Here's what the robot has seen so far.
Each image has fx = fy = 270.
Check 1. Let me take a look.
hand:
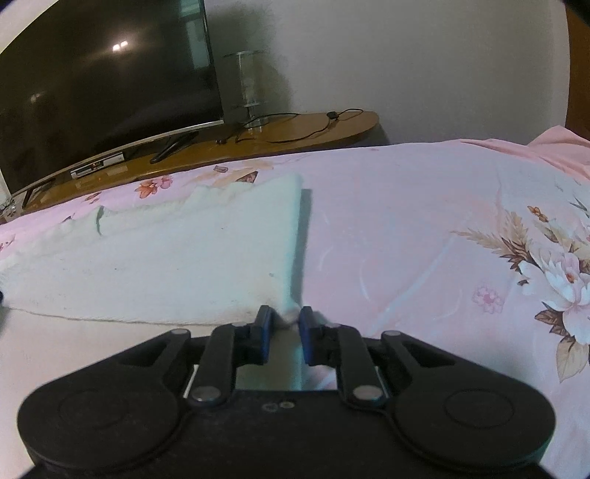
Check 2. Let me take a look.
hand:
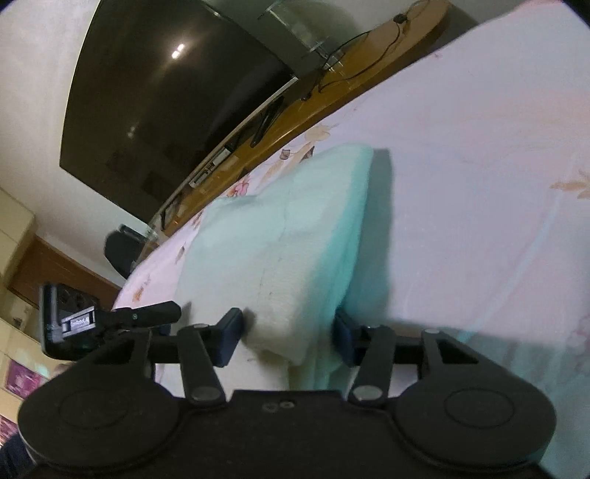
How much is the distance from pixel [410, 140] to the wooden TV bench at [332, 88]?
Straight line: 53.5 cm.
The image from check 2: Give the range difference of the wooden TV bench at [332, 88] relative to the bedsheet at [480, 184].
Around 48.0 cm, I think.
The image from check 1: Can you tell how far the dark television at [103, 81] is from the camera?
59.9 cm, roughly.
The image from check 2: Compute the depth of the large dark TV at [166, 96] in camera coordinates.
The depth is 74.8 cm.
